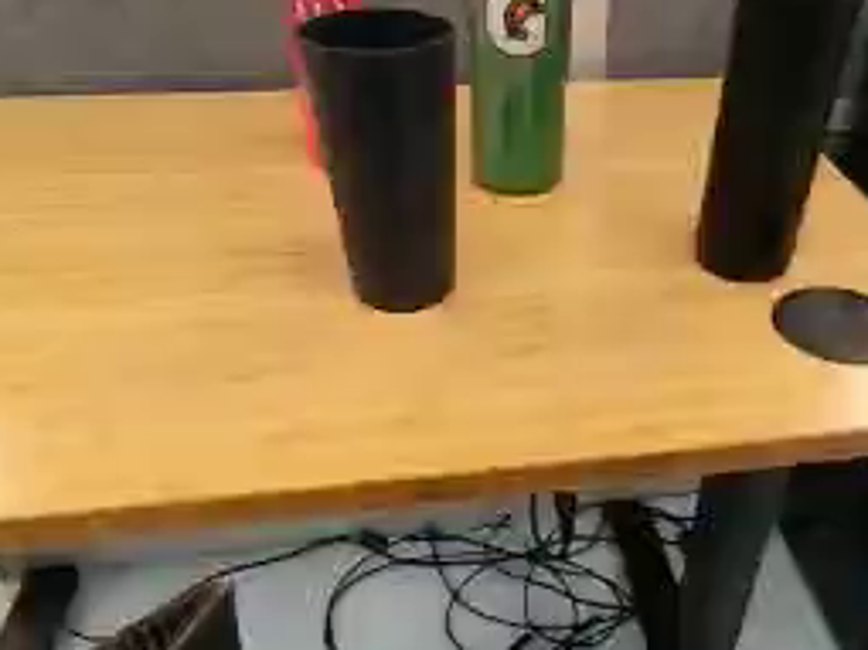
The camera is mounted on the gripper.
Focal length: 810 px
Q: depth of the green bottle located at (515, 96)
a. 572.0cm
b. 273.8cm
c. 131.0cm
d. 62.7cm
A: d
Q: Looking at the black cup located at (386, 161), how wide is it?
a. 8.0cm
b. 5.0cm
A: a
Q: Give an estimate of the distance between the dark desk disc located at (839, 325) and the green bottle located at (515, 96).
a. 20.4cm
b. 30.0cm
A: b
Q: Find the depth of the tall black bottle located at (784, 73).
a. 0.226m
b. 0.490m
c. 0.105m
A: b
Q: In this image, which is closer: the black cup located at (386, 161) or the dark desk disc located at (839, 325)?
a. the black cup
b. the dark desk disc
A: a
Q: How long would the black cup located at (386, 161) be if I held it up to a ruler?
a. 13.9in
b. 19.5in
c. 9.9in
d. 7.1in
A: d
